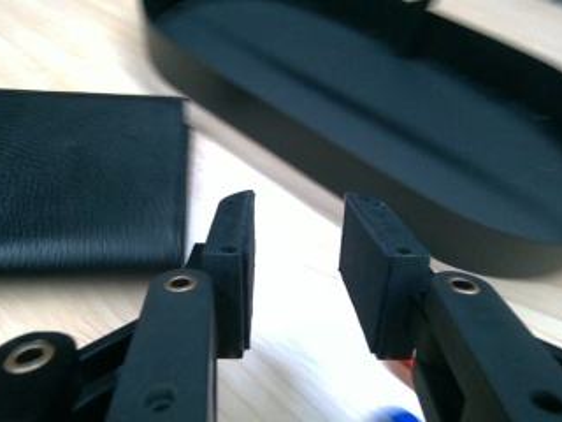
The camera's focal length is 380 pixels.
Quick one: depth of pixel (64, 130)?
roughly 6.2 inches

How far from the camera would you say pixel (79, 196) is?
roughly 5.5 inches

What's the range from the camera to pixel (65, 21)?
roughly 9.3 inches

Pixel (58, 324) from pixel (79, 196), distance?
roughly 1.8 inches

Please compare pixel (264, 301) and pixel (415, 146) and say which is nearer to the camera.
pixel (264, 301)

